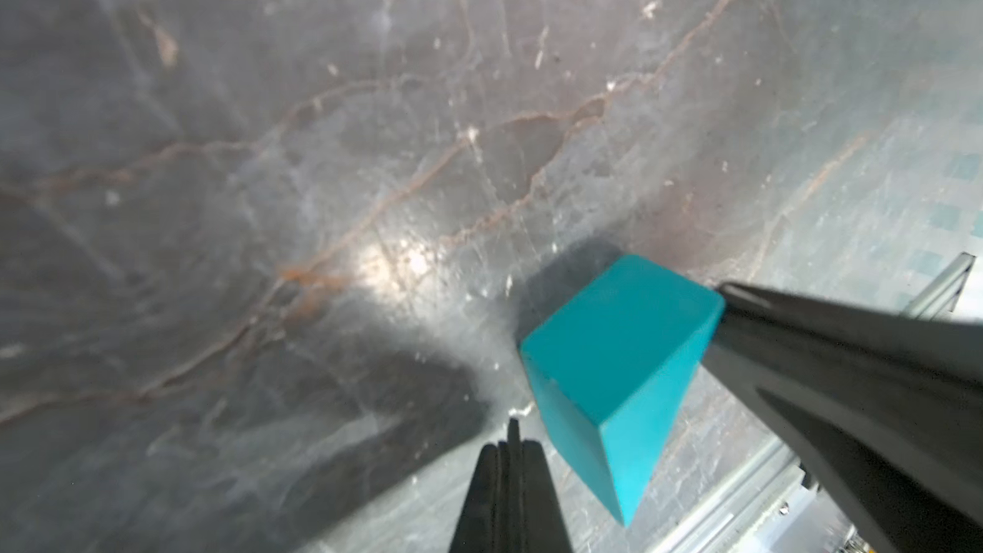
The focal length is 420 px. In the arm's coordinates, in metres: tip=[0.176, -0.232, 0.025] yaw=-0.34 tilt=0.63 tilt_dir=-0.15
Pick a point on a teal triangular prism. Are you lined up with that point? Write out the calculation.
Teal triangular prism: at (607, 377)
Spot straight below the gripper: (477, 436)
Offset right in the image ≈ 0.020 m
Offset up in the image ≈ 0.022 m
Image right, in the arm's axes = (cos(yaw), sin(yaw)) = (cos(-0.34), sin(-0.34)) = (0.943, -0.333)
Image up, in the arm's axes = (-sin(yaw), cos(yaw)) = (0.333, 0.943)
Move = offset right × image right + offset up × image up = 0.020 × (0.943, -0.333) + 0.022 × (0.333, 0.943) = (0.026, 0.014) m
Goal = tip + move = (0.176, -0.232) + (0.026, 0.014) = (0.202, -0.218) m
Length of the move = √(0.026² + 0.014²) = 0.030 m
Lined up (within 0.02 m)? 0.030 ≥ 0.02, so no
